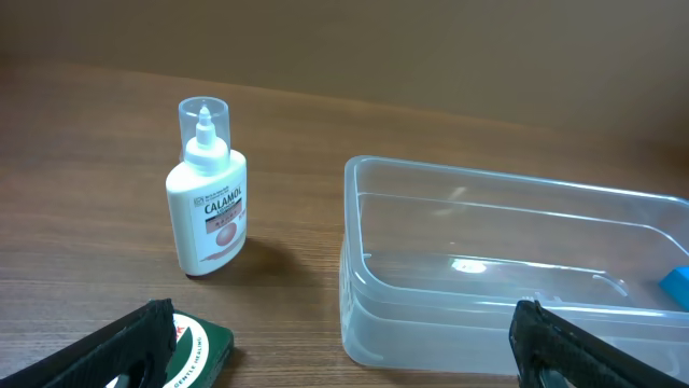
Input: Where does the green tin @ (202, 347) sit relative to the end effector, in its frame, along all three axes? No need to be exact. Write numbers in words.
Output: left three inches, down four inches and forward three inches
Input: How far are the gripper fingertips from the white Calamine bottle? No need to be exact. Write numbers in words.
Output: seven inches
